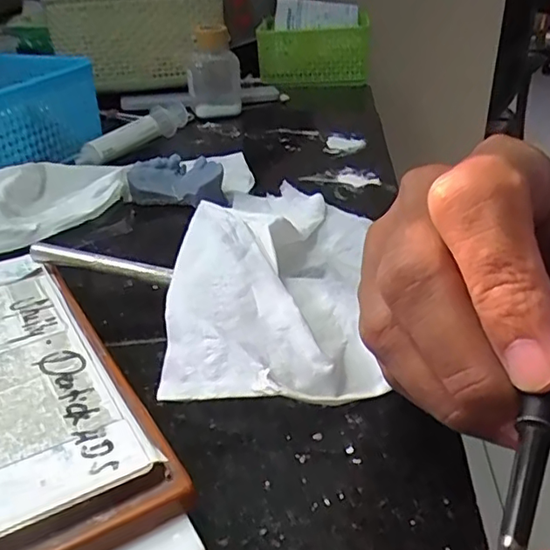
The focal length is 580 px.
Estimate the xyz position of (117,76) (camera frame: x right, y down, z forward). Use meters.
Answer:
(-0.144, -0.182, 0.531)

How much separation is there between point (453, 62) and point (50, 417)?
1214 mm

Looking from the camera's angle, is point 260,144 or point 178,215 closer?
point 178,215

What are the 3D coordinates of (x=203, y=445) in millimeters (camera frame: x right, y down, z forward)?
(-23, 54, 184)

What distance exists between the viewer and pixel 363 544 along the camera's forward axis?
0.15 meters

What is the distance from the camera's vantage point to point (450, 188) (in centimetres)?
12.8

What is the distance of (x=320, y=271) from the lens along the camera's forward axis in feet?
0.88

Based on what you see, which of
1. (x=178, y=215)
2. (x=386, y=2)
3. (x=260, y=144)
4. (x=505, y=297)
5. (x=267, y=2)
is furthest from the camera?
(x=386, y=2)

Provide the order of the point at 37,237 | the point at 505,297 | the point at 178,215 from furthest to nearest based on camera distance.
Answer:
the point at 178,215 → the point at 37,237 → the point at 505,297

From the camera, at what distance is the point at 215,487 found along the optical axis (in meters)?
0.17

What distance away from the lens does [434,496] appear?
0.17 metres

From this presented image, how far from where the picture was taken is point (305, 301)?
9.27 inches

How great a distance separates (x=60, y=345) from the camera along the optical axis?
0.638ft

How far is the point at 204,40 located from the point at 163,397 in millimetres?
366

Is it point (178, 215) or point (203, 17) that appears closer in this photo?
point (178, 215)

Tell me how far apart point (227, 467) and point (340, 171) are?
25.3cm

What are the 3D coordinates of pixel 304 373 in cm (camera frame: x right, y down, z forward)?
(1.0, 3.3, 19.5)

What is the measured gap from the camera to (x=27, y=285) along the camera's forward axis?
227 mm

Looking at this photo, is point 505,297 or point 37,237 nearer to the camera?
point 505,297

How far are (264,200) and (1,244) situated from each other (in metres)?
0.14

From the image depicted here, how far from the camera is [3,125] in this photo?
1.120ft

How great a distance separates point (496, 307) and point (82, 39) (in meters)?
0.46

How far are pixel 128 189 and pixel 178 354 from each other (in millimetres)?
178
